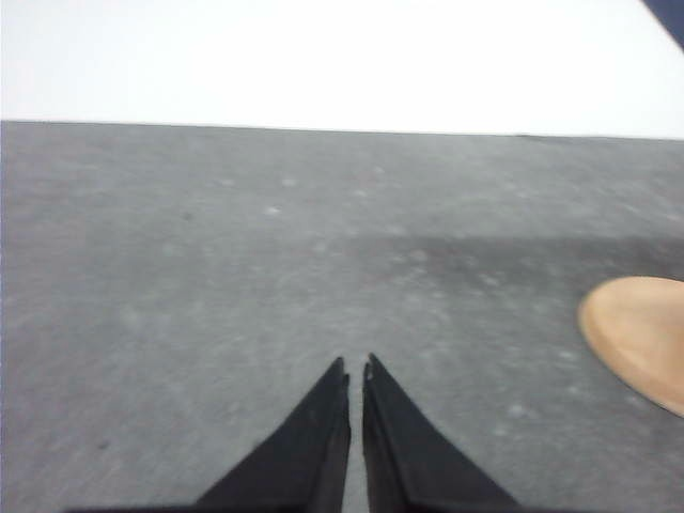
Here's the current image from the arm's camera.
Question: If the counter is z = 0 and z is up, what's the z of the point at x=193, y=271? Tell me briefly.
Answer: Its height is 0 millimetres.

